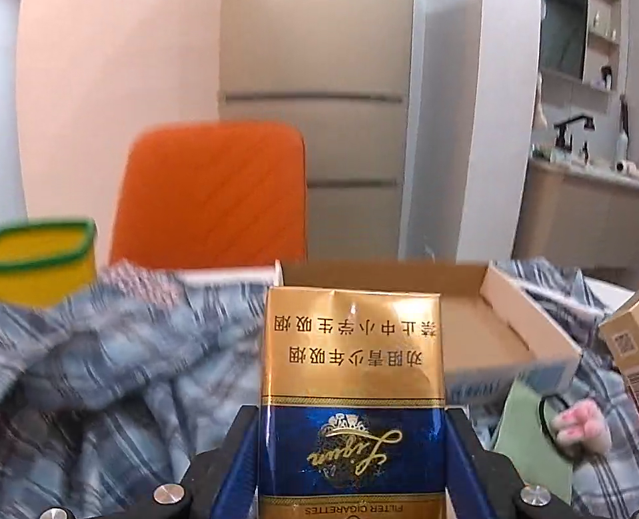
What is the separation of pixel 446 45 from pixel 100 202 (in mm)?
1466

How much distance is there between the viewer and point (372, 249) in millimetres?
1220

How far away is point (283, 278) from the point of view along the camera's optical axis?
16.33 inches

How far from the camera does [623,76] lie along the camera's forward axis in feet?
5.212

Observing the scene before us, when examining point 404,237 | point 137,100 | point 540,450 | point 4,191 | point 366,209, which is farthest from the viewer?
point 4,191

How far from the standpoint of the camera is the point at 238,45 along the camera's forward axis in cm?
94.8

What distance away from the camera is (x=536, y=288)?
1.454 feet

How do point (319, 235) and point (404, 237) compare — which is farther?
point (404, 237)

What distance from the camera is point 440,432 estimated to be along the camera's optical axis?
4.05 inches

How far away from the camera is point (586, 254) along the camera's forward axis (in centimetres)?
145.4

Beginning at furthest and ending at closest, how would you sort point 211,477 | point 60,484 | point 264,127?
point 264,127, point 60,484, point 211,477

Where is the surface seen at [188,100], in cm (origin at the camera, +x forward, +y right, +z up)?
(143.0, -49.9, 61.3)

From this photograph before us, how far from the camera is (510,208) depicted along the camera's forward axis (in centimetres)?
132.4

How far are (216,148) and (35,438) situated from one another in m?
0.561

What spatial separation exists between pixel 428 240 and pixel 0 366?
61.65 inches

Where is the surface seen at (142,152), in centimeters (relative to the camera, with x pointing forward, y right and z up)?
(68.7, -32.3, 20.2)

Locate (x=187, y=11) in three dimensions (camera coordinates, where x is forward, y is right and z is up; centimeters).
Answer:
(129.3, -50.7, 95.2)

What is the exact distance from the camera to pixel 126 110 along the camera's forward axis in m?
1.394

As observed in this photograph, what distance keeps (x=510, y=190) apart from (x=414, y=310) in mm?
1361

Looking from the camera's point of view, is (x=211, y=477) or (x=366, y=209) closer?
(x=211, y=477)

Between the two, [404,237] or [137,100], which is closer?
[137,100]

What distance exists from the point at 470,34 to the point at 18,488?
1482 millimetres

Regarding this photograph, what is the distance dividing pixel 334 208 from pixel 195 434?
0.965 meters
